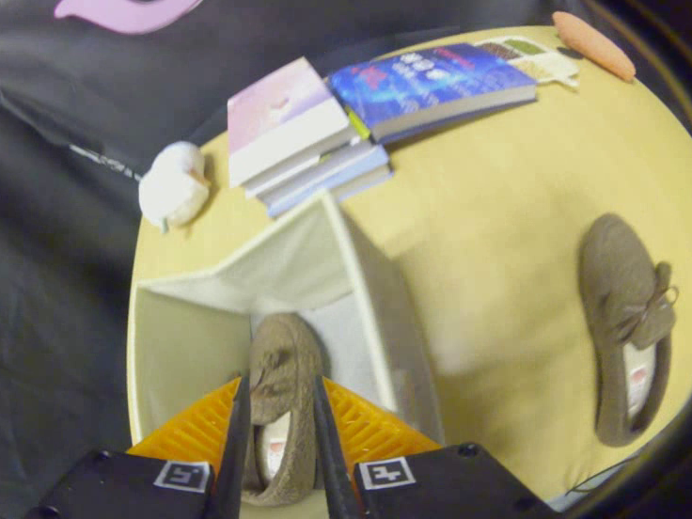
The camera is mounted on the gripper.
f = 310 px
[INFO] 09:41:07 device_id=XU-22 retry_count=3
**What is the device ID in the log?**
The device ID is XU-22.

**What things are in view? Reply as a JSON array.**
["shoes", "open box", "books", "white rounded object", "orange oblong object", "gripper fingers", "table"]

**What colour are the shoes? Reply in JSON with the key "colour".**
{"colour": "brown"}

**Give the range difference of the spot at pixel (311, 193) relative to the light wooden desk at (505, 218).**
around 6.6 cm

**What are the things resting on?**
A yellowish tabletop

